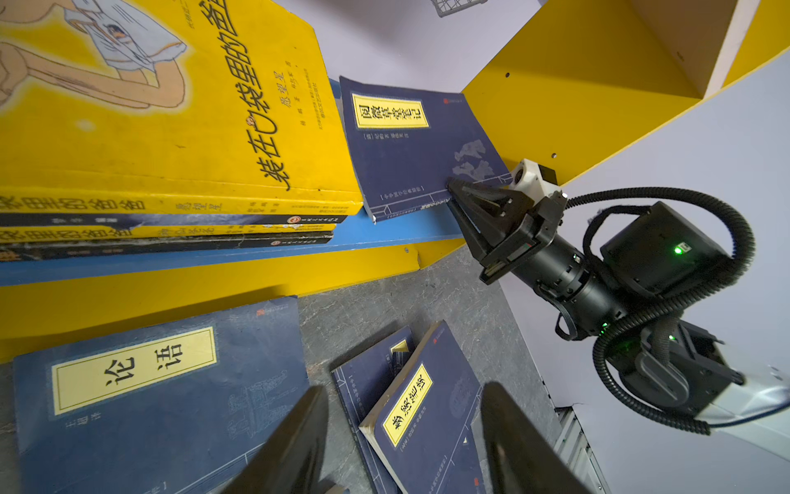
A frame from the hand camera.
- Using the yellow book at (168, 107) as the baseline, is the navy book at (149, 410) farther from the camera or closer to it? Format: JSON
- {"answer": "farther"}
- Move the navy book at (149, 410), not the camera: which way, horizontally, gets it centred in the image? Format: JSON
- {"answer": "right"}
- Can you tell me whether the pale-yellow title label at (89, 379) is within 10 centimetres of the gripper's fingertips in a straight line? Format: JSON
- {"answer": false}
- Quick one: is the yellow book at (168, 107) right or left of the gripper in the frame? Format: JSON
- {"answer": "left"}
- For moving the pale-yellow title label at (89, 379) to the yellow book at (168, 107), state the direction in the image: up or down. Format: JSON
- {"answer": "up"}
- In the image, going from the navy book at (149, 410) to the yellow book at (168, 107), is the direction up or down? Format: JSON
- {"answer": "up"}
